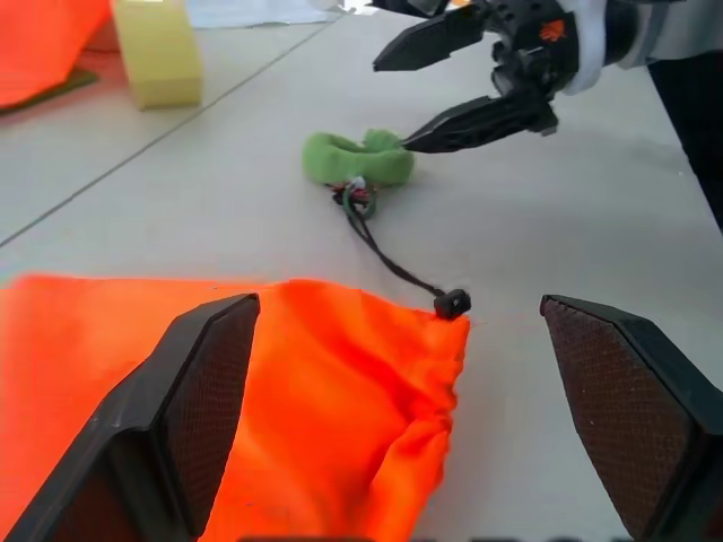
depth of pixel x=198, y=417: 7.0 centimetres
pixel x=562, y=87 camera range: 24.4 centimetres
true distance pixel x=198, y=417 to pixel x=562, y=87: 25.4 centimetres
